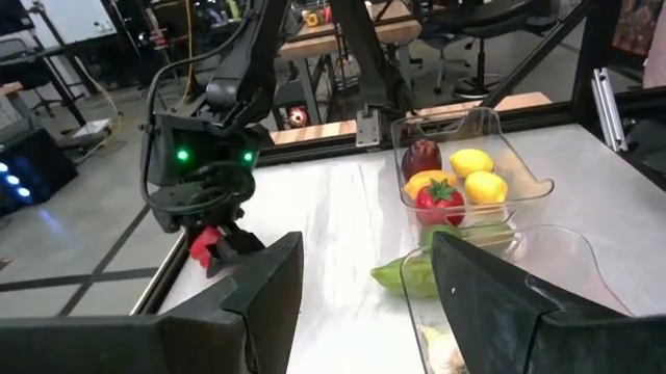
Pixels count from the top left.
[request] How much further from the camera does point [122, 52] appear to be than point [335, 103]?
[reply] 146.9 centimetres
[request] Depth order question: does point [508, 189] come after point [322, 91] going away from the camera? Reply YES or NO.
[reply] NO
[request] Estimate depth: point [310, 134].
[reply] 83.3 centimetres
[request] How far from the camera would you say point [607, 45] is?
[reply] 55.8 centimetres
